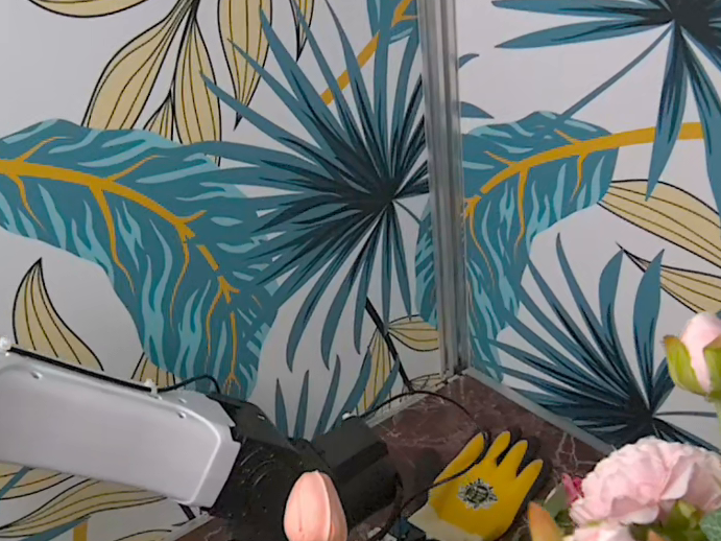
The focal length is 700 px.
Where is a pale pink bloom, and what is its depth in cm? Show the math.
Location: (644, 476)
Edge pixels: (637, 442), (654, 521)
Apparent size = √((654 − 637)² + (521 − 442)²) = 81 px
Physical size ≈ 3.2 cm
Depth = focal length × physical size ÷ apparent size = 700 × 3.2 ÷ 81 = 27.7 cm
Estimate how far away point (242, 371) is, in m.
0.895
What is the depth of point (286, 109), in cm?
80.9
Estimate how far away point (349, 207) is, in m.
0.906
